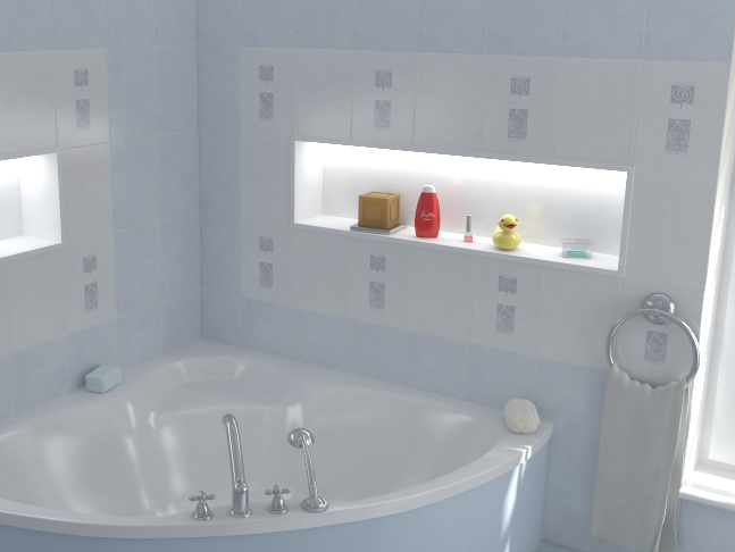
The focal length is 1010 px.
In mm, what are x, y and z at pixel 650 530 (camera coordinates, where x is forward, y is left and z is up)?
(3316, -904, -818)

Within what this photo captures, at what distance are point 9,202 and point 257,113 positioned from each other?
99 cm

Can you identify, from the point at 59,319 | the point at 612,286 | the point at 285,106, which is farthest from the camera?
the point at 285,106

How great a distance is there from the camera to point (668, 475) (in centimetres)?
325

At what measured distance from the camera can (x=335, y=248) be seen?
3802 mm

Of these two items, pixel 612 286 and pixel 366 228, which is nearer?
pixel 612 286

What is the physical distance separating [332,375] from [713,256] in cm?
144

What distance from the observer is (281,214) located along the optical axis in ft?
12.8

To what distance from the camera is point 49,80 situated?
10.8 ft

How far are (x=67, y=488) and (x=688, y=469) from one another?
2.08 m

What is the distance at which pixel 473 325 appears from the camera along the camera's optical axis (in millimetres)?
3579

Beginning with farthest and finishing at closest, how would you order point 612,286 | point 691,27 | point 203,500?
point 612,286
point 691,27
point 203,500

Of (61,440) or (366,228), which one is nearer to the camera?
(61,440)

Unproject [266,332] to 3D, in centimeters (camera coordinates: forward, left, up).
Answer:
(406, 41, -23)

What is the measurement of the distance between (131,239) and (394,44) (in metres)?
1.22

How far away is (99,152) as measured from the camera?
140 inches

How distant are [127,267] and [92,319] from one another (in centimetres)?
25

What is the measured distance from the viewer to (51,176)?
134 inches

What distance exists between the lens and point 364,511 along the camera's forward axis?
9.37 ft

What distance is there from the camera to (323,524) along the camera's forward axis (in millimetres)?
2815

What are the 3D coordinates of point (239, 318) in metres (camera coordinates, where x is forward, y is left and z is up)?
(4.11, 0.53, -0.18)

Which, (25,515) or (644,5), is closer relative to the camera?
(25,515)

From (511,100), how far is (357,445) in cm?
135
